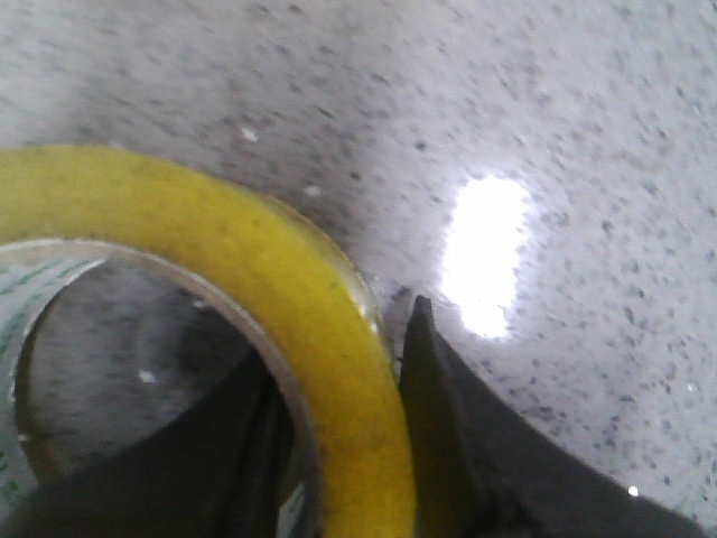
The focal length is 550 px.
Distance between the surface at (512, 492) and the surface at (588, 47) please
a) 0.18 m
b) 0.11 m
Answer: b
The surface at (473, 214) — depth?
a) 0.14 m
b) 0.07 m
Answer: a
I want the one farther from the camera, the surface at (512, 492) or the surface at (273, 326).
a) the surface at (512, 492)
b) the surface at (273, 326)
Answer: b
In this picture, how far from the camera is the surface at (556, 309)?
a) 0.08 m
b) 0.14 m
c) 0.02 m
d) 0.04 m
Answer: b
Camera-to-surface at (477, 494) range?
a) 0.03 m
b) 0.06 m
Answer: b
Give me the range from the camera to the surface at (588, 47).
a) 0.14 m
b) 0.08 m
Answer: a
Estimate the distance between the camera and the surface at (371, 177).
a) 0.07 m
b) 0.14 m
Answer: b
